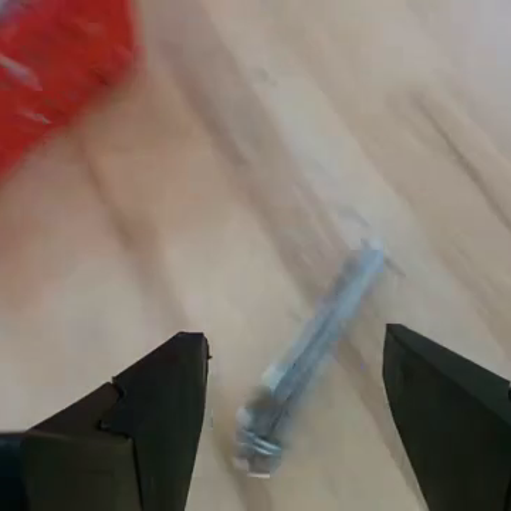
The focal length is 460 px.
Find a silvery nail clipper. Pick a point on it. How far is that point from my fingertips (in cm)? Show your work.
Where the fingertips would meet: at (293, 340), depth ≈ 11.0 cm
Silvery nail clipper: at (311, 348), depth ≈ 14.9 cm
Ahead = object depth - fingertip depth = 14.9 - 11.0 = 3.9 cm
Right of the fingertips ≈ 1.0 cm
Down from the fingertips ≈ 1.0 cm
Total distance = sqrt(ahead^2 + right^2 + down^2) = sqrt(3.9^2 + 1.0^2 + 1.0^2) = 4.1 cm
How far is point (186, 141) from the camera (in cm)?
17.8
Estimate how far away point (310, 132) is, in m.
0.172
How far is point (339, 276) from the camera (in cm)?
15.7
